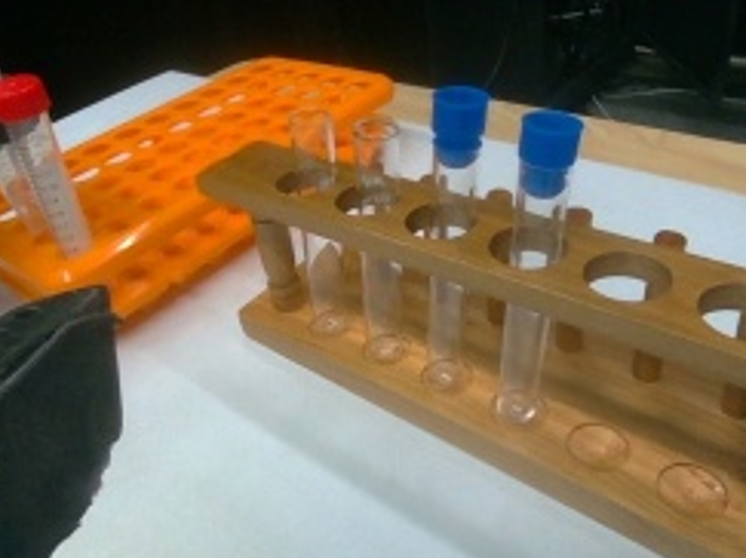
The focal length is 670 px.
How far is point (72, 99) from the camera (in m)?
1.199
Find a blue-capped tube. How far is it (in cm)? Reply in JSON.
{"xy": [554, 130], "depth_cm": 17.2}
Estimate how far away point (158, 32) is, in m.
1.355
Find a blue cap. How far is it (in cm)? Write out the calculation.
Location: (458, 99)
Opposite edges: (460, 87), (460, 167)
Size in the image = 167 - 87 = 80 px
Real size ≈ 2.3 cm
Depth = focal length × real size / size in the image = 670 × 2.3 / 80 = 19.3 cm
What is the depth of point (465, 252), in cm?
19.5
